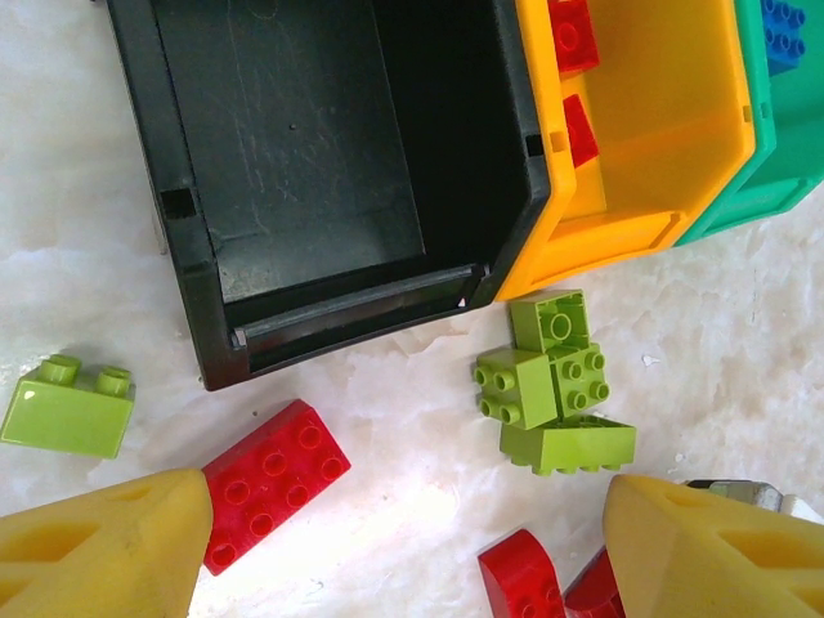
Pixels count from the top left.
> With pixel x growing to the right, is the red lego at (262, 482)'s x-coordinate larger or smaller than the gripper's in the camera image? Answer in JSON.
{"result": "smaller"}
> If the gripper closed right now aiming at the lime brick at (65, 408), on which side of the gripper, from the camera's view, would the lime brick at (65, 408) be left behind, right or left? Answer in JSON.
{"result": "left"}
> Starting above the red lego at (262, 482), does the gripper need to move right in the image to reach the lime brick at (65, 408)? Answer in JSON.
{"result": "no"}
